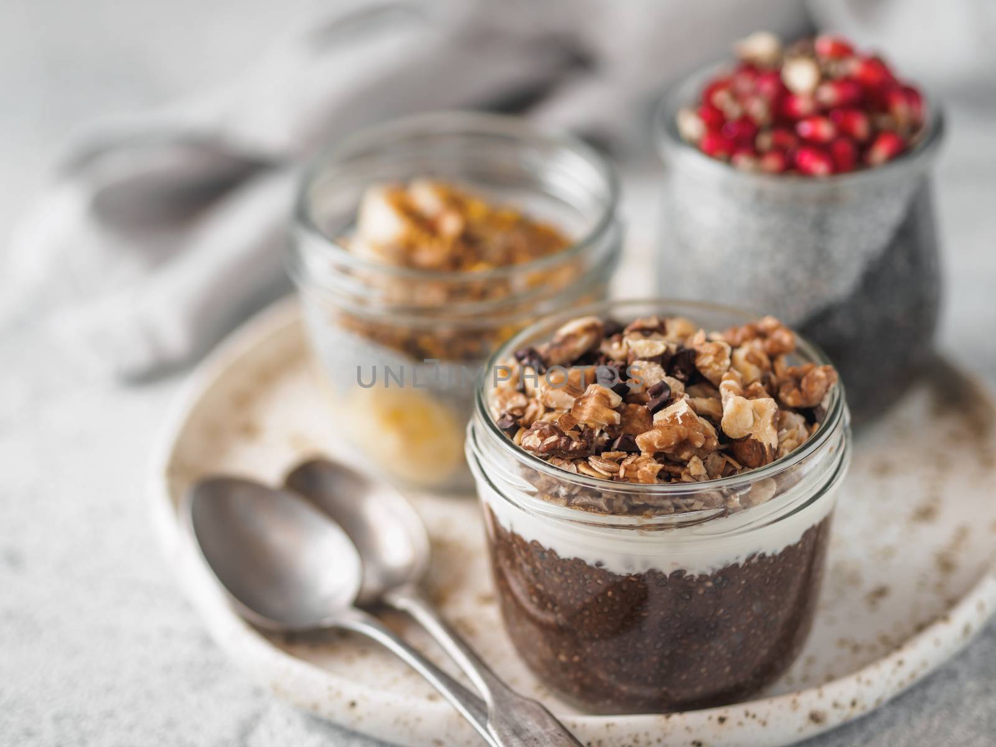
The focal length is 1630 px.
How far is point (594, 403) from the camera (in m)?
0.361
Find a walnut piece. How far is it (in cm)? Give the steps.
Location: (751, 428)
Edges: (726, 383), (760, 465)
Span in pixels = sqrt((760 - 726)**2 + (465 - 383)**2) = 89 px
Physical span ~ 2.0 cm
Depth = focal length * physical span / span in pixels = 1630 * 2.0 / 89 = 36.6 cm
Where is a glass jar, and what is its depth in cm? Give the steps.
Location: (658, 558)
Edges: (491, 555), (823, 558)
Span in pixels = sqrt((823 - 491)**2 + (558 - 555)**2) = 332 px
Physical span ~ 7.5 cm
Depth = focal length * physical span / span in pixels = 1630 * 7.5 / 332 = 36.8 cm
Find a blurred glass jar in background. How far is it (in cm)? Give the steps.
Location: (439, 313)
Edges: (347, 441), (529, 124)
Span in pixels = sqrt((529 - 347)**2 + (441 - 124)**2) = 366 px
Physical span ~ 10.5 cm
Depth = focal length * physical span / span in pixels = 1630 * 10.5 / 366 = 46.8 cm
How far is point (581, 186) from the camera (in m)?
0.516
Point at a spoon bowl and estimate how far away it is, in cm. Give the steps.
Location: (275, 553)
Edges: (193, 489), (345, 609)
Span in pixels = sqrt((345 - 193)**2 + (609 - 489)**2) = 194 px
Physical span ~ 5.1 cm
Depth = focal length * physical span / span in pixels = 1630 * 5.1 / 194 = 42.9 cm
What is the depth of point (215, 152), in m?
0.622
